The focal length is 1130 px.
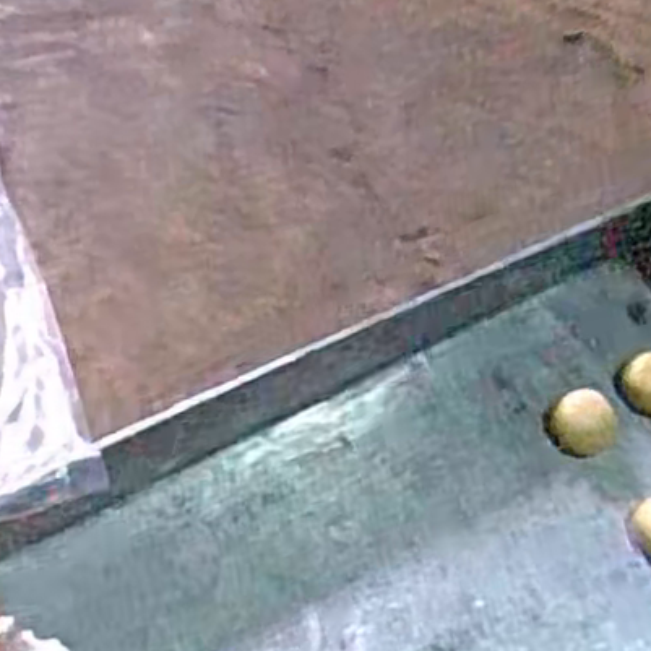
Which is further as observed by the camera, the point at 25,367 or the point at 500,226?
the point at 500,226

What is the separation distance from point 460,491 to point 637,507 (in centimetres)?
7.7

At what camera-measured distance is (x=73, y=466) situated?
0.46 metres

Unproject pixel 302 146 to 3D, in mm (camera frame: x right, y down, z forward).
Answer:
(-13, -97, 607)

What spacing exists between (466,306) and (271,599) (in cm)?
16.3

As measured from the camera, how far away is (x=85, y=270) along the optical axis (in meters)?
0.57

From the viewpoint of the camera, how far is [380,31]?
64.1cm

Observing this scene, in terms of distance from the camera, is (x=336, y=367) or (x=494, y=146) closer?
(x=336, y=367)

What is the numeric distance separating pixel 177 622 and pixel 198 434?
83 mm

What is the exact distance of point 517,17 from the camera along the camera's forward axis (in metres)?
0.65

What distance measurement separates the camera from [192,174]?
598 mm

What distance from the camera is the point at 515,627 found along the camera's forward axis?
0.49m

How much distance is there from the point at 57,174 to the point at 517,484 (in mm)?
282

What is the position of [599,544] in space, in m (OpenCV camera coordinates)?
(0.121, 0.096, 0.506)

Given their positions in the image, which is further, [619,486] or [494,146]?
[494,146]

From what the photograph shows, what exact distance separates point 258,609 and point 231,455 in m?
0.07

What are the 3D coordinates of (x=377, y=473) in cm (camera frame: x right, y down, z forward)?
(2.3, 6.7, 51.6)

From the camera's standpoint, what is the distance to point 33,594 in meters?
0.48

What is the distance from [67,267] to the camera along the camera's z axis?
1.863ft

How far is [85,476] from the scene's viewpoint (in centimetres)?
45.6

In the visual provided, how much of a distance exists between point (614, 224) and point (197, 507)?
23.2cm
